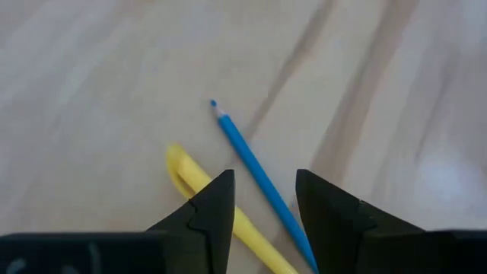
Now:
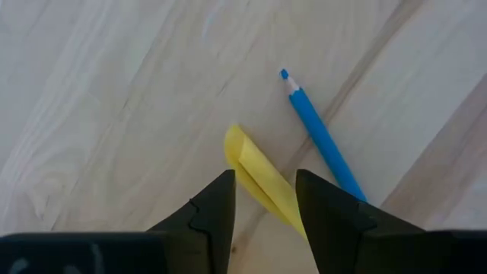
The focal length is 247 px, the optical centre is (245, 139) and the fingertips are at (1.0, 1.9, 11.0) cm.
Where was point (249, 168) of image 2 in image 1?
[188, 179]
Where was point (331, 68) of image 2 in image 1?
[246, 100]
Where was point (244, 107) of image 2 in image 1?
[180, 129]
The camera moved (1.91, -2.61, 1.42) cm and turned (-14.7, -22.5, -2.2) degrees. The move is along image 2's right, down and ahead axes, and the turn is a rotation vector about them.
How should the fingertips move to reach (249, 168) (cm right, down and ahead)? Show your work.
Same point in image 1: (188, 179)
Lens distortion: small
Corrected for the turn = (188, 179) rotated by (14.7, 22.5, 2.2) degrees = (287, 114)
Disparity in y = 114 - 168 = -54 px
Pixels from centre = 114 - 139 = -25 px
Depth = (focal length * move down - pixels from centre * move ahead) / disparity = (247 * (-2.61) - (-25) * 1.42) / (-54) = (-644.67 - (-35.5)) / (-54) = -609.17 / (-54) = 11.3 cm
Right of the camera = (x - centre x) * depth / focal length = (249 - 245) * 11.3 / 247 = 0.2 cm
Down from the camera = (y - centre y) * depth / focal length = (168 - 139) * 11.3 / 247 = 1.3 cm
From the fingertips = (right, down, depth) - fingertips = (0.2, 1.3, 11.3) - (1.0, 1.9, 11.0) = (-0.8, -0.6, 0.3) cm
Between the fingers? maybe
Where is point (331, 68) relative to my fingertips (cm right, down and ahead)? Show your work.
Same point in image 1: (246, 100)
Lens distortion: small
Corrected for the turn = (246, 100) rotated by (14.7, 22.5, 2.2) degrees = (357, 25)
Disparity in y = 25 - 68 = -43 px
Pixels from centre = 25 - 139 = -114 px
Depth = (focal length * move down - pixels from centre * move ahead) / disparity = (247 * (-2.61) - (-114) * 1.42) / (-43) = (-644.67 - (-161.88)) / (-43) = -482.79 / (-43) = 11.2 cm
Right of the camera = (x - centre x) * depth / focal length = (331 - 245) * 11.2 / 247 = 3.9 cm
Down from the camera = (y - centre y) * depth / focal length = (68 - 139) * 11.2 / 247 = -3.2 cm
From the fingertips = (right, down, depth) - fingertips = (3.9, -3.2, 11.2) - (1.0, 1.9, 11.0) = (2.9, -5.1, 0.2) cm
Between the fingers? no
